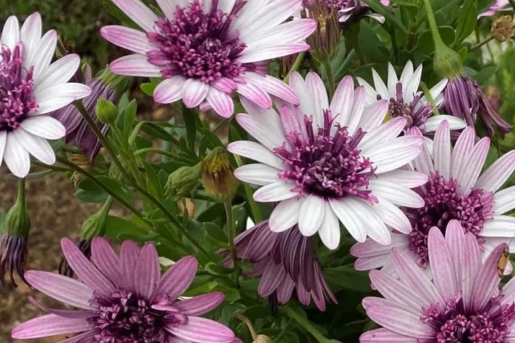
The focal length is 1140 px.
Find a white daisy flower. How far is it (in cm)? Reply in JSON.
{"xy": [331, 162], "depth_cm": 30.7}
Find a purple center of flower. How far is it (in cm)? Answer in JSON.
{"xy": [467, 339], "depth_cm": 32.3}
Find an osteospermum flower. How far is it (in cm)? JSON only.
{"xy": [130, 337], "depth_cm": 30.7}
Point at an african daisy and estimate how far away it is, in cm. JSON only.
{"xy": [467, 336], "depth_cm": 32.4}
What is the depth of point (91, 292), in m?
0.304
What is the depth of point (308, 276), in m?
0.322
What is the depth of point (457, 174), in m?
0.327
